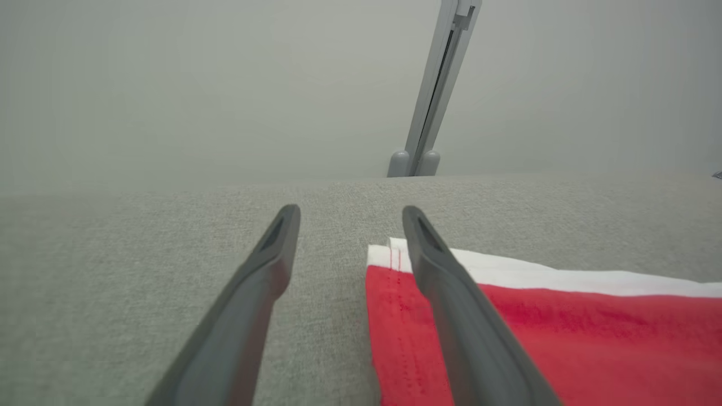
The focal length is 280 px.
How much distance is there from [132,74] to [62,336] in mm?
402

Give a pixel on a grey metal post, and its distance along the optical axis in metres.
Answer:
(437, 89), 0.510 metres

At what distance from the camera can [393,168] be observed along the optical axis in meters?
0.58

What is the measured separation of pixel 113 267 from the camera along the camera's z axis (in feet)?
0.52

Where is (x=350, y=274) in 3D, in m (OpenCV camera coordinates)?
(-0.006, 0.049, 0.172)

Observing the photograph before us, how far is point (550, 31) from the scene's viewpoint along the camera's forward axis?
0.47 m

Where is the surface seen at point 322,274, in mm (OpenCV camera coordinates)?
(-23, 49, 170)

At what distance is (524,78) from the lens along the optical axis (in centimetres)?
52.0

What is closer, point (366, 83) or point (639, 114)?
point (366, 83)

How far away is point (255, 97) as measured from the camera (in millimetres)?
441

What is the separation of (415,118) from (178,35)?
398 mm

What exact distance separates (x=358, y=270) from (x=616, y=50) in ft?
2.27

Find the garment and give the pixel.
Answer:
[564, 333]

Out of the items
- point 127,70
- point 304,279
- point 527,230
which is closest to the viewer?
point 304,279

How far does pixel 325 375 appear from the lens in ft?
0.41

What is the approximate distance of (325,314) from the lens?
148 millimetres

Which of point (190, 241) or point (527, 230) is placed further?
point (527, 230)

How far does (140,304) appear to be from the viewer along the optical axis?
14.2 cm

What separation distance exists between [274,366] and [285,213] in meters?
0.08
